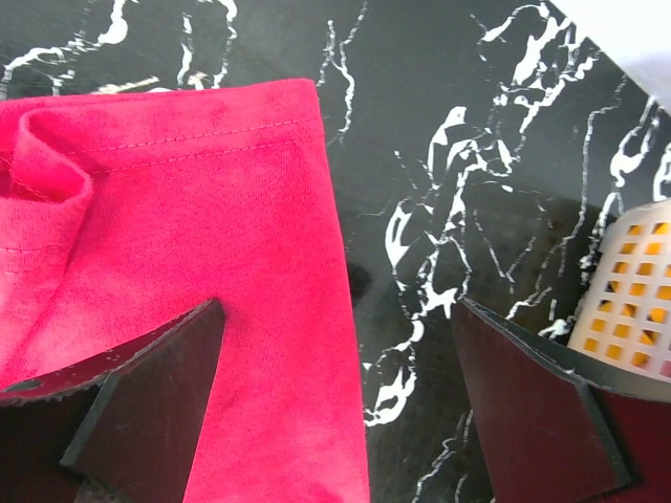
### I want to know how far the surface at (612, 82) is from the camera.
The camera is separated from the surface at (612, 82) by 21.9 cm.

### Identify whichever of the surface at (358, 152) and the surface at (599, 442) lies farther from the camera.
Between the surface at (358, 152) and the surface at (599, 442), the greater distance from the camera belongs to the surface at (358, 152).

### distance from camera to the surface at (459, 407)?
From the lens, the surface at (459, 407) is about 20.5 cm away.

### 10 cm — is the surface at (654, 118) closer than that to the camera? Yes or no?
no

